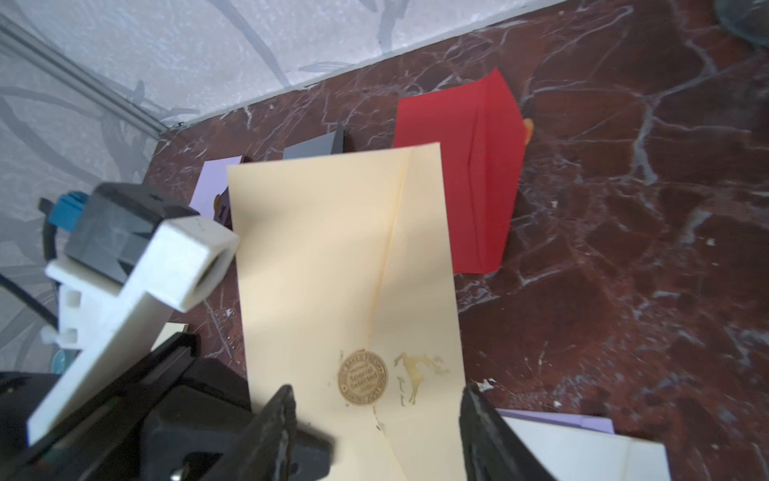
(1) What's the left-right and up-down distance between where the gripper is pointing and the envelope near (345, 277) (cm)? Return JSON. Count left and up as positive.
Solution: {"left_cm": 1.6, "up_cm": 1.0}
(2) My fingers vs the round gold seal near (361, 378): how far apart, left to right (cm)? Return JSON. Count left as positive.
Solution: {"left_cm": 0.8}
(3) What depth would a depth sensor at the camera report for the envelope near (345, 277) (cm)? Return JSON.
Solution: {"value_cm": 13.9}
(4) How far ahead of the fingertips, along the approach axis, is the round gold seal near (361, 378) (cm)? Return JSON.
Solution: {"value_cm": 3.2}
